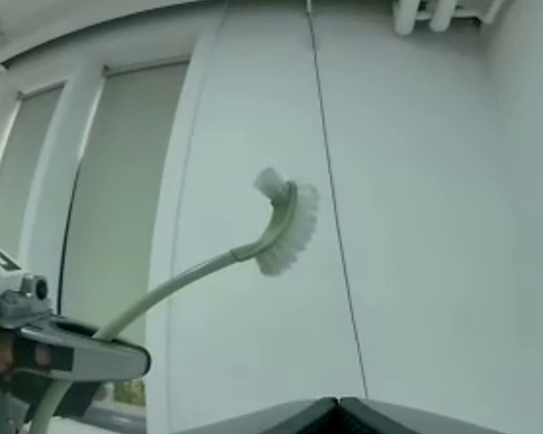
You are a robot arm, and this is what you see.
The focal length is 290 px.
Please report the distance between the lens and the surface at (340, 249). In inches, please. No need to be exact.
It's roughly 41 in from the lens.
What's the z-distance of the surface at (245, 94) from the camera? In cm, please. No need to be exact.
Roughly 131 cm from the viewpoint.
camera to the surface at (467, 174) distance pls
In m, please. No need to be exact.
Somewhere near 1.02 m.
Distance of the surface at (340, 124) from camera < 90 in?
Yes.
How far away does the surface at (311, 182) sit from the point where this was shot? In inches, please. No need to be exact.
Close to 45 in.
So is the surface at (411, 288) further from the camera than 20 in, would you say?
Yes.
